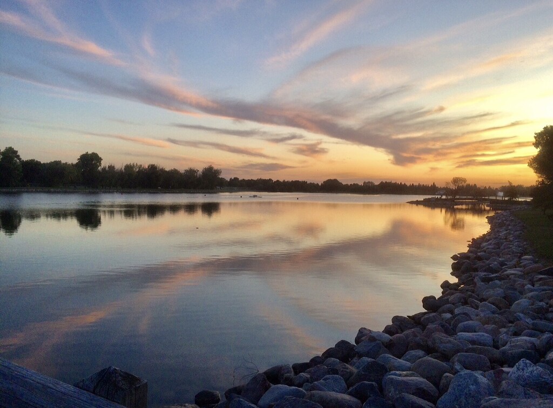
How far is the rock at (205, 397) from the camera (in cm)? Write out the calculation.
Opposite edges: (194, 398), (221, 398)
Actual size ≈ 36.9 cm
Size in pixels = 221 − 194 = 27 px
Focal length ≈ 400 px
Depth = focal length × actual size / size in pixels = 400 × 36.9 / 27 = 546.7 cm
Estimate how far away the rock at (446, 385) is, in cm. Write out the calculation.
Opposite edges: (450, 373), (440, 394)
Actual size ≈ 29.4 cm
Size in pixels = √((450 − 440)² + (394 − 373)²) = 23 px
Depth = focal length × actual size / size in pixels = 400 × 29.4 / 23 = 511.3 cm
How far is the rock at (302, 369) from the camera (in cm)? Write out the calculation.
Opposite edges: (292, 369), (311, 364)
Actual size ≈ 30.6 cm
Size in pixels = √((311 − 292)² + (369 − 364)²) = 20 px
Depth = focal length × actual size / size in pixels = 400 × 30.6 / 20 = 612.0 cm
